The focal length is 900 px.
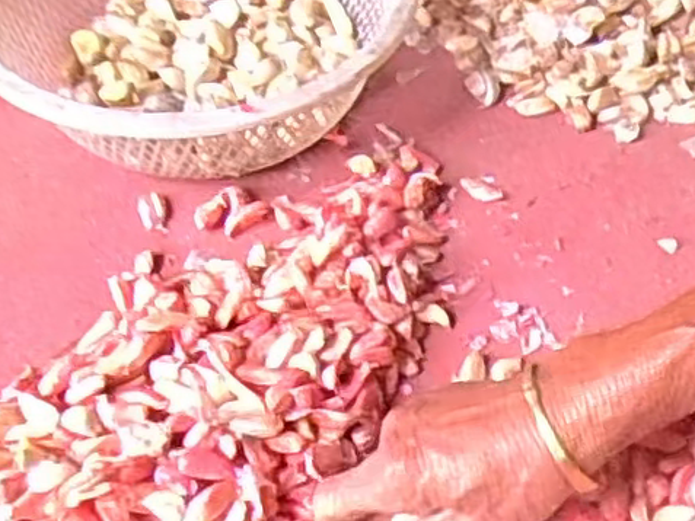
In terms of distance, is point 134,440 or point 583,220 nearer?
point 134,440

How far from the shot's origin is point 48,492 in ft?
1.424

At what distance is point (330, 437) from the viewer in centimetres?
45.2

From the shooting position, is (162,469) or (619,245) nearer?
(162,469)

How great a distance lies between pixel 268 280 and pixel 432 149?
15.5 cm

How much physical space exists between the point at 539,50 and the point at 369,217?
20.3cm

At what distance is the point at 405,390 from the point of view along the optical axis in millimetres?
493

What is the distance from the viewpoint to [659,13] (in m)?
0.629

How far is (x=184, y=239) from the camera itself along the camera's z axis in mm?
569

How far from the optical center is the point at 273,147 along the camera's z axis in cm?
56.7

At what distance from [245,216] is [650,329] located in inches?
11.33

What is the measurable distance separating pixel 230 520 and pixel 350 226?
0.605ft

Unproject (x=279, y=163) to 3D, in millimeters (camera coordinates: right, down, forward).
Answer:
(-45, -64, 595)

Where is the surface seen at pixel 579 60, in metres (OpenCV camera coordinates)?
(0.166, -0.144, 0.633)

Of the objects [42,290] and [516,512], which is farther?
[42,290]

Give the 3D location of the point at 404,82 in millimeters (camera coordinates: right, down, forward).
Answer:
(41, -130, 652)

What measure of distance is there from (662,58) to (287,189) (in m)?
0.282

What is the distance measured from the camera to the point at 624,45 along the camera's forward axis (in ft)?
2.069

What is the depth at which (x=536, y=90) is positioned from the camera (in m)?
0.628

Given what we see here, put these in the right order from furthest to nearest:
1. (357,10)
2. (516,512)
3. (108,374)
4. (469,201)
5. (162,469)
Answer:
(357,10)
(469,201)
(108,374)
(162,469)
(516,512)

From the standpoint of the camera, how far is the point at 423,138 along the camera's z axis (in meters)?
0.614

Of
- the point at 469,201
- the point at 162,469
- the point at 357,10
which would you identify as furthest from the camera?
the point at 357,10

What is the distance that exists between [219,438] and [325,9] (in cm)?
34.5
